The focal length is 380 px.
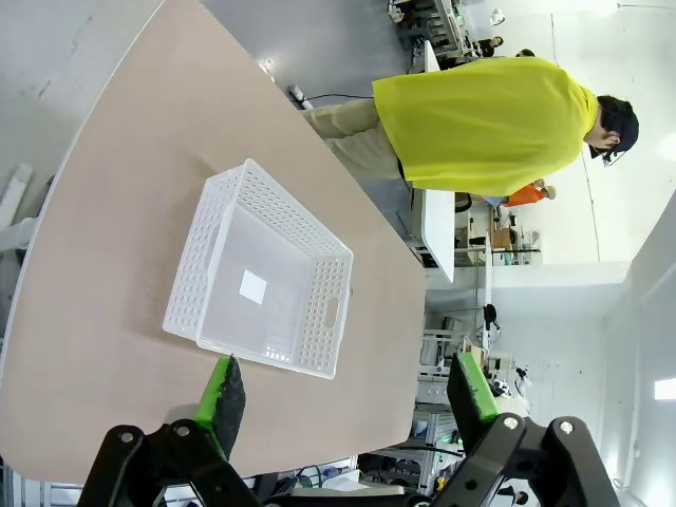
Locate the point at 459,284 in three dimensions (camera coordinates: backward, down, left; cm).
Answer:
(-374.2, 25.9, -124.1)

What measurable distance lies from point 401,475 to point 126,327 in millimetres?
2457

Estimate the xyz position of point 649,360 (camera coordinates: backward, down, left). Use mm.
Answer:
(-2196, 793, -2429)

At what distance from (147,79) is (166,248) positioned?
0.195 metres

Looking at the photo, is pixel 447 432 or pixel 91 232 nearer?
pixel 91 232

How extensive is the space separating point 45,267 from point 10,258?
0.744 metres

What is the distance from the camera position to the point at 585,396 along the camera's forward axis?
3.244m

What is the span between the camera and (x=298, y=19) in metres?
2.000

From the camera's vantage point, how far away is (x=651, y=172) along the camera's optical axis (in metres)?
2.897

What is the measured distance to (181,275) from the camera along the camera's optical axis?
40.0cm

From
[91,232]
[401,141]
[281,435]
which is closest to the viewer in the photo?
[91,232]

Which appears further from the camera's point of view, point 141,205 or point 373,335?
point 373,335

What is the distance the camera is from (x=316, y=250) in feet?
2.089

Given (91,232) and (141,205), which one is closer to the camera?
(91,232)

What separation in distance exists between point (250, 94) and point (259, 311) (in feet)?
1.046

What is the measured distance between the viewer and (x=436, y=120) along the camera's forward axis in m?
1.012

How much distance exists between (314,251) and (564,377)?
154.45 inches

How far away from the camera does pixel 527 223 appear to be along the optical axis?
368.5cm

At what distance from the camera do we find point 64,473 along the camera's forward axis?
0.256 metres

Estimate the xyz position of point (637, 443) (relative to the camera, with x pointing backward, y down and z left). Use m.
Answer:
(-2.098, 1.462, -2.383)

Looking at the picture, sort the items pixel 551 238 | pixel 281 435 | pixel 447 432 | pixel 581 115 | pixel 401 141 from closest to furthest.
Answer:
pixel 281 435 → pixel 581 115 → pixel 401 141 → pixel 447 432 → pixel 551 238

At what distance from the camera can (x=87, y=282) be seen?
0.309 m

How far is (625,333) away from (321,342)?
3.458 m
